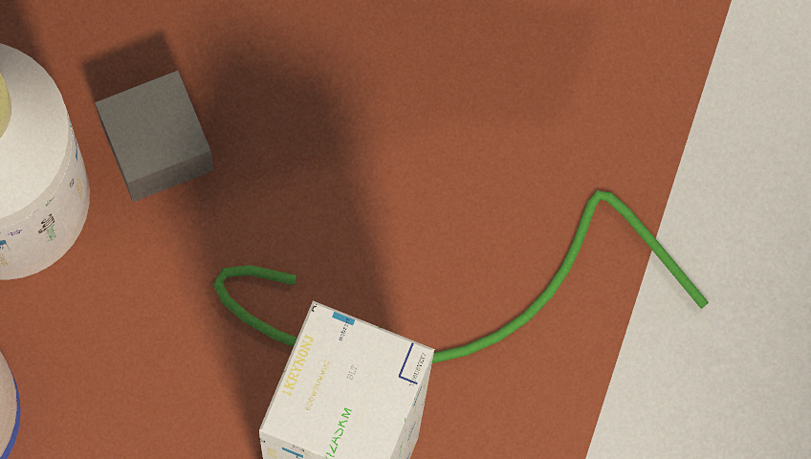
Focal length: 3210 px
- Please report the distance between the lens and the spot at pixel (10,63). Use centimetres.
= 104.3
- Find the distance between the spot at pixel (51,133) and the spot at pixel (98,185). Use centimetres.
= 10.4
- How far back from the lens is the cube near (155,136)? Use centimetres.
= 111.7
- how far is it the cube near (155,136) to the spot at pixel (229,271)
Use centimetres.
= 5.6
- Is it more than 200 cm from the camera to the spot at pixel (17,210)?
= no
